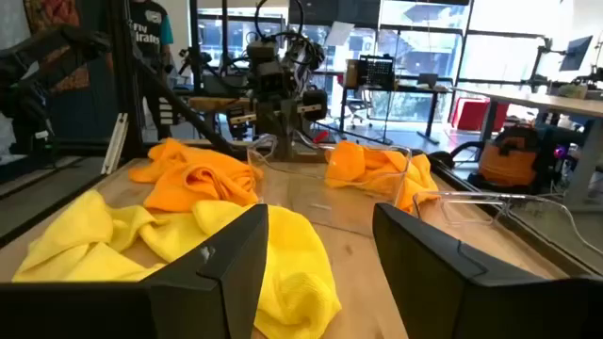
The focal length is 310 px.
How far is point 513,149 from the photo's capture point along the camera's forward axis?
2689 millimetres

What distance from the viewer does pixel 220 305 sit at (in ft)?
0.186

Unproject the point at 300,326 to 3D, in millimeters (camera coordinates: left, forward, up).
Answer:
(2, 284, -146)

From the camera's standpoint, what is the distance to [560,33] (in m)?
3.555

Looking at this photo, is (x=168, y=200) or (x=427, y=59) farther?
(x=427, y=59)

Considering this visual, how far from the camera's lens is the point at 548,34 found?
12.056 feet

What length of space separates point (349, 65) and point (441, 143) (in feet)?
4.928

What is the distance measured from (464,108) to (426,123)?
50.0 centimetres

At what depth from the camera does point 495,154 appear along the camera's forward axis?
9.077 ft

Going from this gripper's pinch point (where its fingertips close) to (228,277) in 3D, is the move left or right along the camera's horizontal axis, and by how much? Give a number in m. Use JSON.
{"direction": "left", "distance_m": 0.025}

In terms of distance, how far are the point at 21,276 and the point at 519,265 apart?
59.0 centimetres

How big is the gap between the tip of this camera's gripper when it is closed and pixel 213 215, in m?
0.379

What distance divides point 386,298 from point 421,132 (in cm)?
424.2

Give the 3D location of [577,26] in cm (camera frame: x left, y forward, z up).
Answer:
(-304.0, 336.7, 158.0)

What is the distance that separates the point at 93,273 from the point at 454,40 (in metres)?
4.538

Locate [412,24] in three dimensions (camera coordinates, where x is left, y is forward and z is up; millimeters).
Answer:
(-1395, 3866, 1836)

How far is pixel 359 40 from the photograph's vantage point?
3.910 meters

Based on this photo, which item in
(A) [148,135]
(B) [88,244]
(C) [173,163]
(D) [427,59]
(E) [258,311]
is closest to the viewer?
(E) [258,311]

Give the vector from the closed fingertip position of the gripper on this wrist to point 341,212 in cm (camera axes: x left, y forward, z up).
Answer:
(-5.5, 40.4, -5.3)

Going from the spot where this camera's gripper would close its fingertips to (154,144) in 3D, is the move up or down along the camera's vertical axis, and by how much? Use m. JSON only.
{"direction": "up", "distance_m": 0.091}

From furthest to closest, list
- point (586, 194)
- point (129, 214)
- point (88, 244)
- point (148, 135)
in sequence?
point (586, 194) > point (148, 135) > point (129, 214) > point (88, 244)

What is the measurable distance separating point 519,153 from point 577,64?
1.342m

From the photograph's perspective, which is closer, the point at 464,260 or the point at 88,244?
the point at 464,260

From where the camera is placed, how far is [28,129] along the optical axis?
0.876 metres

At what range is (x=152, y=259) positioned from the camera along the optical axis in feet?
1.342

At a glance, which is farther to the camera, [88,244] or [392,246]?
[88,244]

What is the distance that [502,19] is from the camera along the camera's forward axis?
12.231 ft
